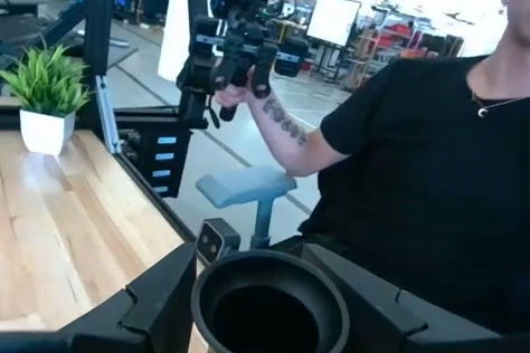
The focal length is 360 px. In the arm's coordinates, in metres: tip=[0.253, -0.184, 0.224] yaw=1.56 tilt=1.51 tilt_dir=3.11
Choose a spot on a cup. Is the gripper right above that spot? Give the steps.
Cup: at (268, 317)
Spot straight below the gripper: below the picture
Gap right in the picture ≈ 0.006 m
Gap up in the picture ≈ -0.016 m, after correcting for the viewing angle (in raw pixels, the point is above the landing spot)
Picture right, in the arm's axes = (cos(yaw), sin(yaw)) = (cos(1.56), sin(1.56)) = (0.011, 1.000)
Picture up, in the arm's axes = (-sin(yaw), cos(yaw)) = (-1.000, 0.011)
Move = gap right · picture right + gap up · picture up = 0.006 · (0.011, 1.000) + (-0.016) · (-1.000, 0.011) = (0.016, 0.006) m
Goal = tip + move = (0.253, -0.184) + (0.016, 0.006) = (0.269, -0.178) m
Distance to move = √(0.016² + 0.006²) = 0.017 m
Lined up (within 0.02 m)? 0.017 < 0.02, so yes
